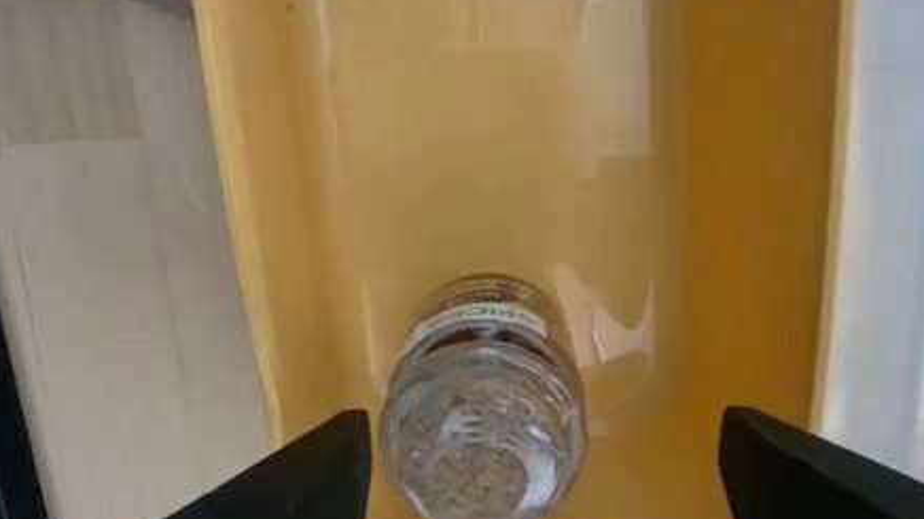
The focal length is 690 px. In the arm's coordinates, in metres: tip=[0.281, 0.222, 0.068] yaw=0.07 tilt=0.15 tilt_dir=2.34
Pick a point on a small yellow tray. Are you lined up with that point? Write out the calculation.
Small yellow tray: at (511, 193)
Going straight down, the gripper lands at: (555, 421)
Error right in the image ≈ -0.012 m
Error up in the image ≈ 0.035 m
Image right, in the arm's axes = (cos(yaw), sin(yaw)) = (cos(0.07), sin(0.07)) = (0.998, 0.070)
Image up, in the arm's axes = (-sin(yaw), cos(yaw)) = (-0.070, 0.998)
Move = error right × image right + error up × image up = -0.012 × (0.998, 0.070) + 0.035 × (-0.070, 0.998) = (-0.014, 0.034) m
Target = tip + move = (0.281, 0.222) + (-0.014, 0.034) = (0.267, 0.256) m
Length of the move = √((-0.014)² + 0.034²) = 0.037 m
Lined up (within 0.02 m)? 0.037 ≥ 0.02, so no
